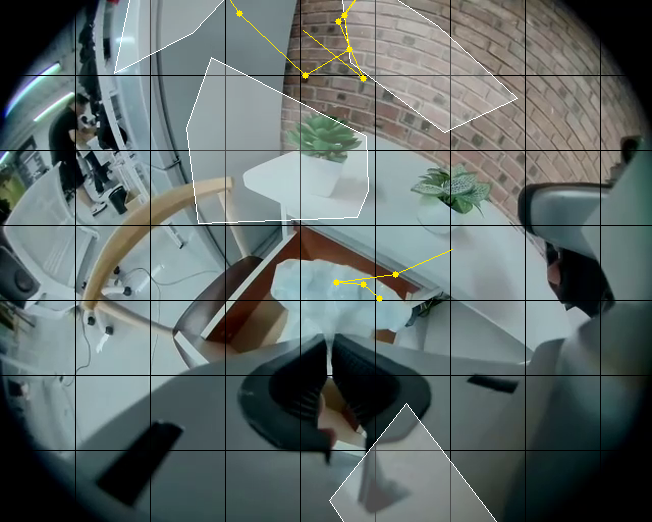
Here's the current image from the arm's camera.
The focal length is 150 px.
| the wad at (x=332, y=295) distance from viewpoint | 0.11 metres |
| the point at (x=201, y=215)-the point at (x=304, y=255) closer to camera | the point at (x=304, y=255) |
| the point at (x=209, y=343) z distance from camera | 0.20 metres |
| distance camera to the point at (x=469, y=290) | 0.14 metres |
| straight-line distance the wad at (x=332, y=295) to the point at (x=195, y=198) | 0.35 metres |
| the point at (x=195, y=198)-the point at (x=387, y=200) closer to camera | the point at (x=387, y=200) |
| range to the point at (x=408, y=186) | 0.25 metres |
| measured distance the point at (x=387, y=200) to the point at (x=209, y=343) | 0.36 metres |
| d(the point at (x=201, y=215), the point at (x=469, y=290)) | 0.77 metres |
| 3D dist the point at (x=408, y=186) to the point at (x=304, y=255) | 0.29 metres |
